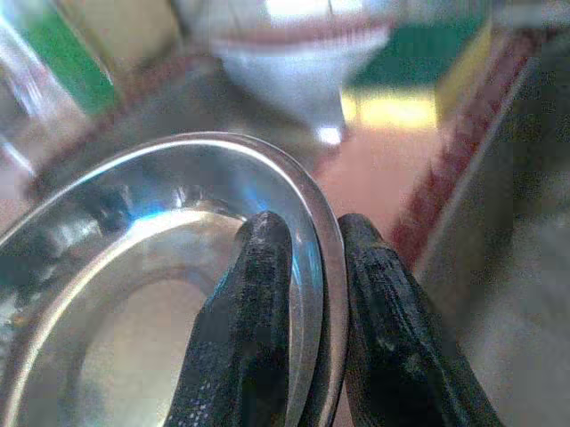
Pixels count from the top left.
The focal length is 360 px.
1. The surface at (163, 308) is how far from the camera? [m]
0.152 meters
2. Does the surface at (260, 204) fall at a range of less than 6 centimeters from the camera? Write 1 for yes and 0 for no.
0
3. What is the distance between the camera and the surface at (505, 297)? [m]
0.237 meters
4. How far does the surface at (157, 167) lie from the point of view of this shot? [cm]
16.2 centimeters
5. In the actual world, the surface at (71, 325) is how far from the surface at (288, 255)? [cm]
13.5 centimeters
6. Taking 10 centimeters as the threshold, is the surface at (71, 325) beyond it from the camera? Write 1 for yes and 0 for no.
1
